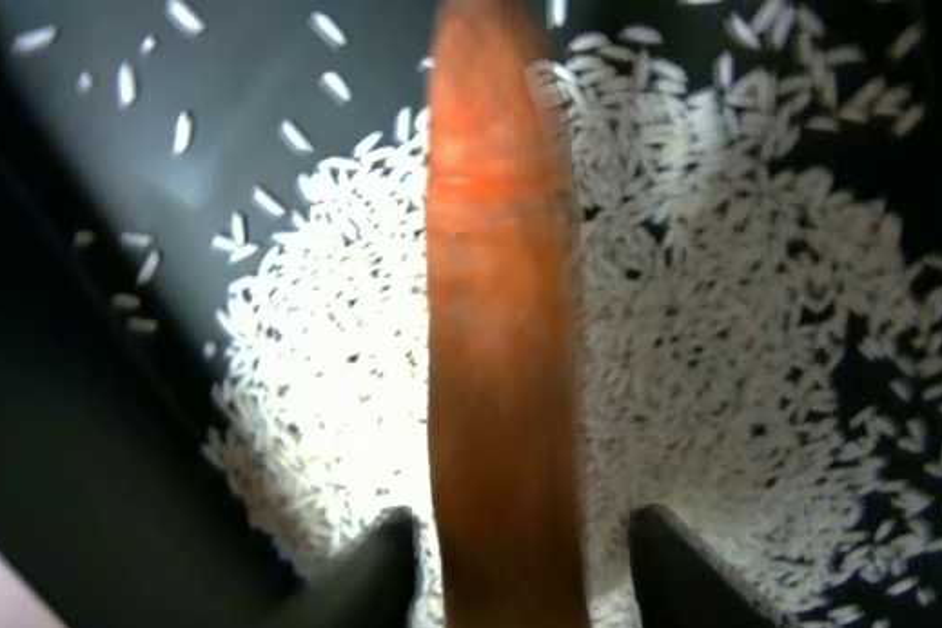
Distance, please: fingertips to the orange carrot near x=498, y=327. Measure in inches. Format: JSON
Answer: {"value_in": 1.3}
